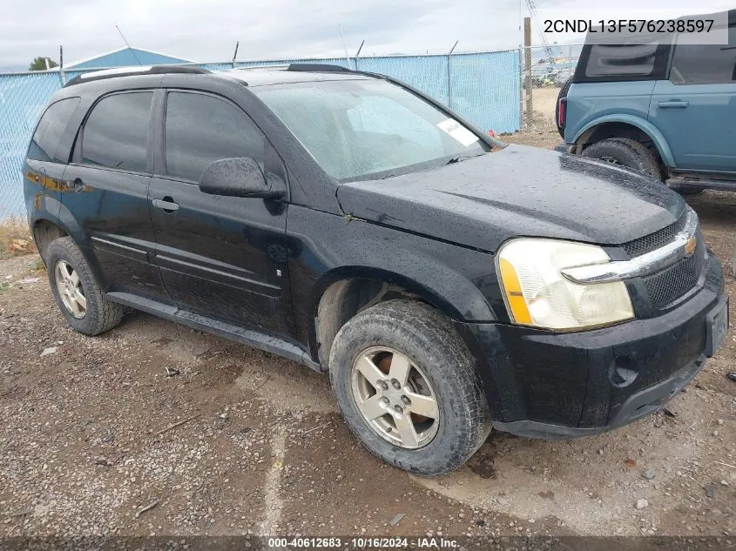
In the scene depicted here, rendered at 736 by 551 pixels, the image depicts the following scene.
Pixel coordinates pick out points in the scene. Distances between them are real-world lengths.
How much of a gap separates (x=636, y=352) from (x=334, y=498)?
1420 millimetres

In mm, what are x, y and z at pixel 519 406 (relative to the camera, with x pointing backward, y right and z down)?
(-2361, 593, 511)

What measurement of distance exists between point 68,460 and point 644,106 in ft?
19.2

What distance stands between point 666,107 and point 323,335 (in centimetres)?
468

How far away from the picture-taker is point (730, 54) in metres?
5.56

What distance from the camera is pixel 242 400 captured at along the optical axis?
354cm

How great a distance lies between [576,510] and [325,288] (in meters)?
1.44

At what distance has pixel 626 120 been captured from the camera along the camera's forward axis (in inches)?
243

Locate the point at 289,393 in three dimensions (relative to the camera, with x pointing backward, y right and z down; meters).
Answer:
(-3.59, -0.47, 0.70)

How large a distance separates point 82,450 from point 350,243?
6.09ft

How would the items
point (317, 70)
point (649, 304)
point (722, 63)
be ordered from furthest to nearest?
point (722, 63), point (317, 70), point (649, 304)

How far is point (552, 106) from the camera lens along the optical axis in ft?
60.8

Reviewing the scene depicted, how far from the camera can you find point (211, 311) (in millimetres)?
3506

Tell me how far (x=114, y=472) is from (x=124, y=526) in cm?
43

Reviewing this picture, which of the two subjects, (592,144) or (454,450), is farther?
(592,144)

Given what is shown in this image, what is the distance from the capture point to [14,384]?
4.00m

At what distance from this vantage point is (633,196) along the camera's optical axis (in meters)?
2.71

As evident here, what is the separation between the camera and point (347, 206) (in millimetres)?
2713

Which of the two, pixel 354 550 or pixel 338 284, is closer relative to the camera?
pixel 354 550

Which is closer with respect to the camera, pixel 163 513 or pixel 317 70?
pixel 163 513

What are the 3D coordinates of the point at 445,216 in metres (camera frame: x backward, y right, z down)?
(-2.44, 0.31, -0.24)

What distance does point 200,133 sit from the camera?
332 cm

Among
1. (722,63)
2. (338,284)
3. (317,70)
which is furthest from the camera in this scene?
(722,63)
